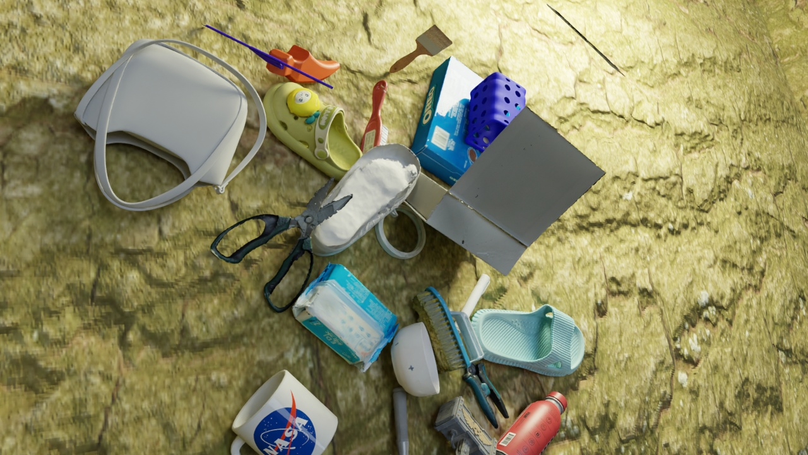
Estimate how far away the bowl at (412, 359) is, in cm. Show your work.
Edge pixels: (405, 326), (422, 397)
Real size across the line of sight: about 10.5 cm
Size in the image = sqrt((422 - 405)^2 + (397 - 326)^2) = 73 px
Focal length: about 580 px
Distance = focal length * real size / size in the image = 580 * 10.5 / 73 = 83.4 cm
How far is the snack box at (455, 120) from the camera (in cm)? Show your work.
Edge pixels: (507, 77), (424, 169)
Real size across the line of sight: about 23.4 cm
Size in the image = sqrt((507 - 424)^2 + (169 - 77)^2) = 124 px
Distance = focal length * real size / size in the image = 580 * 23.4 / 124 = 109.5 cm
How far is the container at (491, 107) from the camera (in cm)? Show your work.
Edge pixels: (520, 85), (465, 143)
Real size across the line of sight: about 14.2 cm
Size in the image = sqrt((520 - 465)^2 + (143 - 85)^2) = 80 px
Distance = focal length * real size / size in the image = 580 * 14.2 / 80 = 103.0 cm
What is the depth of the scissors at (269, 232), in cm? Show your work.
Edge pixels: (352, 195), (264, 288)
Real size across the line of sight: about 17.4 cm
Size in the image = sqrt((352 - 264)^2 + (288 - 195)^2) = 128 px
Distance = focal length * real size / size in the image = 580 * 17.4 / 128 = 78.8 cm
